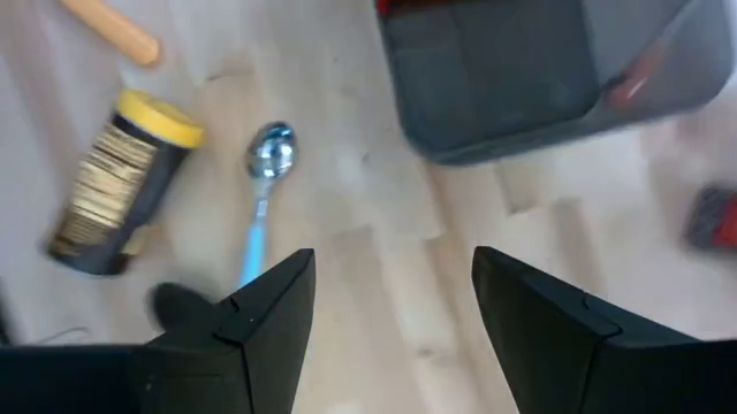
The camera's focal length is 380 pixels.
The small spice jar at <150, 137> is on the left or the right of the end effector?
left
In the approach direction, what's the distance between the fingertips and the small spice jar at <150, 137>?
~11 centimetres
